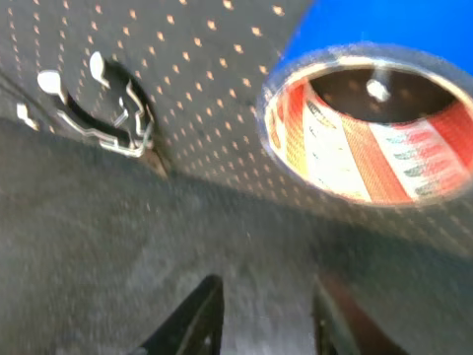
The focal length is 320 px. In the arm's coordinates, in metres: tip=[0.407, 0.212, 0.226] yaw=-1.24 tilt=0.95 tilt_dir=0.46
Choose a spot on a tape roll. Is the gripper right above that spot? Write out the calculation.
Tape roll: pixel (421, 137)
Where the gripper would land: (308, 316)
Gap right in the picture ≈ 0.061 m
Gap up in the picture ≈ 0.065 m
Picture right, in the arm's axes = (cos(yaw), sin(yaw)) = (cos(-1.24), sin(-1.24)) = (0.325, -0.946)
Picture up, in the arm's axes = (-sin(yaw), cos(yaw)) = (0.946, 0.325)
Move = gap right × picture right + gap up × picture up = 0.061 × (0.325, -0.946) + 0.065 × (0.946, 0.325) = (0.081, -0.037) m
New position = tip + move = (0.407, 0.212) + (0.081, -0.037) = (0.488, 0.175) m
Distance to move = √(0.081² + (-0.037)²) = 0.089 m
Lined up (within 0.02 m)? 0.089 ≥ 0.02, so no
